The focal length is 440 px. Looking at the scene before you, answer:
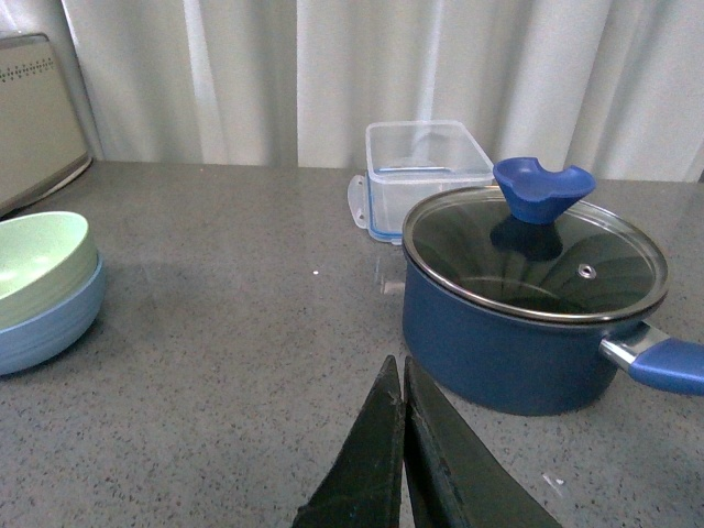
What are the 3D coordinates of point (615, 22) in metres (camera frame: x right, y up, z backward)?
(0.328, 0.308, -0.541)

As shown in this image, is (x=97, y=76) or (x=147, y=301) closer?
(x=147, y=301)

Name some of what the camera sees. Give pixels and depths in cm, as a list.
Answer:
- navy pot (528, 319): 22.7 cm

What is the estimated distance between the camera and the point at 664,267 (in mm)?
262

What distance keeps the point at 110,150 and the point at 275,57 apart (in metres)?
0.29

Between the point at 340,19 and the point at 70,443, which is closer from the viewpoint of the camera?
the point at 70,443

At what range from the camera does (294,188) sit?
1.929 ft

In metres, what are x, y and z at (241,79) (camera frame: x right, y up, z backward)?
(-0.150, 0.257, -0.590)

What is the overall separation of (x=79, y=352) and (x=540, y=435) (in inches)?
12.78

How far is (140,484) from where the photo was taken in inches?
9.36

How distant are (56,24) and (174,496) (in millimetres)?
621

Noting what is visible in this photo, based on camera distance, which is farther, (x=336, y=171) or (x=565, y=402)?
(x=336, y=171)

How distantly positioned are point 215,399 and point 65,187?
1.570 ft

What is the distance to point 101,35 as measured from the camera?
1.840 feet

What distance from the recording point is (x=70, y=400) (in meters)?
0.29

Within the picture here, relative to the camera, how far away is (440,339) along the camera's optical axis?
27.5cm

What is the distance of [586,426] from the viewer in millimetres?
271

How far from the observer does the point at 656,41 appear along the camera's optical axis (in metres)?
0.54
